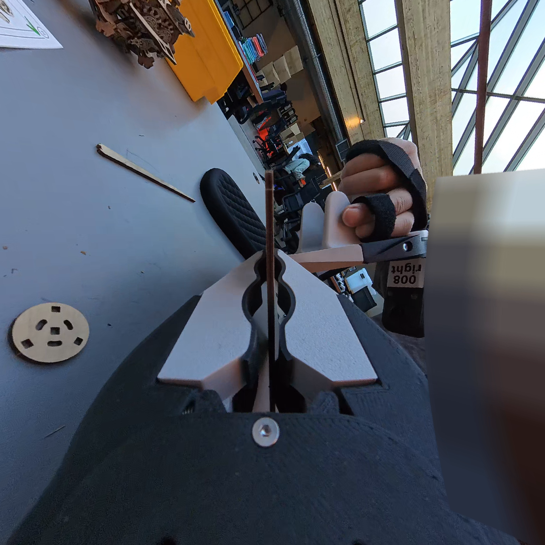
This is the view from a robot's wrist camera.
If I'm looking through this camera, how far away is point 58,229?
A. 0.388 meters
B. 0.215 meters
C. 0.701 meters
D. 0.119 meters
D.
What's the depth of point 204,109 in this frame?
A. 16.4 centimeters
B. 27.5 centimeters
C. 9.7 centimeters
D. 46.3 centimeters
D.
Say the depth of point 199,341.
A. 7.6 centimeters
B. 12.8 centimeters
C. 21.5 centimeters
A.
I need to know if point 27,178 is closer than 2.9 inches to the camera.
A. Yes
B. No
B.
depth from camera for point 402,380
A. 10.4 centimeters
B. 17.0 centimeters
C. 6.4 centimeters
C.
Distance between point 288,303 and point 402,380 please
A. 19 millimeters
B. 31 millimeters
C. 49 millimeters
C.
